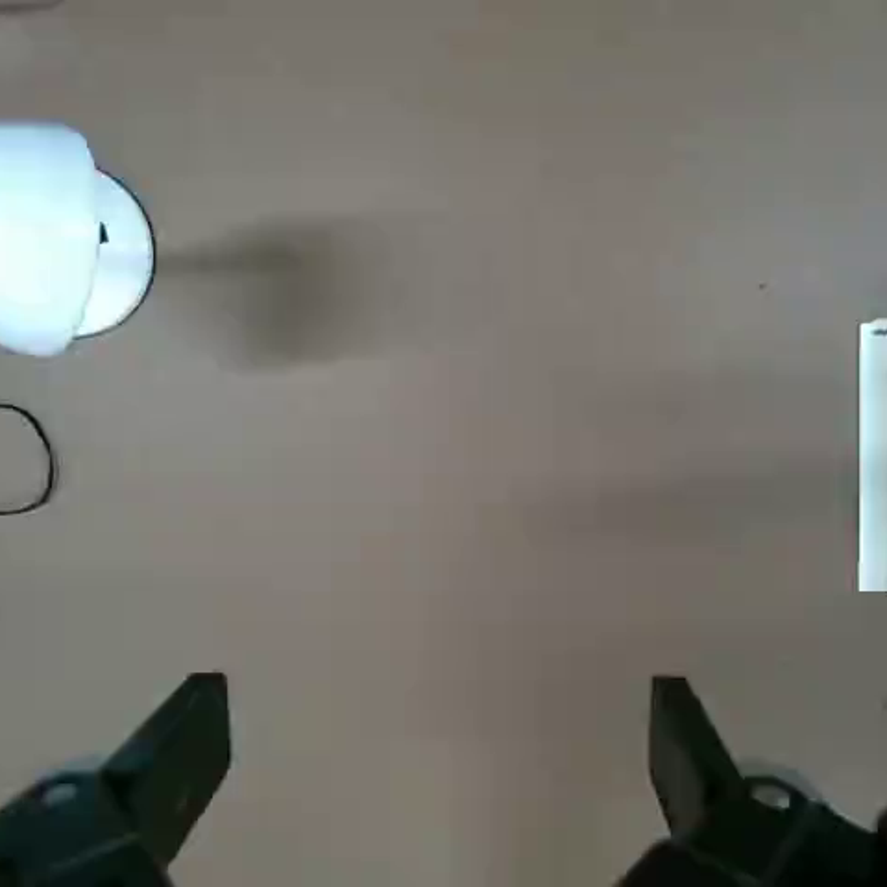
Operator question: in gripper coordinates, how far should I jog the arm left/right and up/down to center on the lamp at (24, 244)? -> Move the gripper 19.5 centimeters left and 12.2 centimeters up.
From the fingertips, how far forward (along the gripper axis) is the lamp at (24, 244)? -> About 16.9 centimeters.
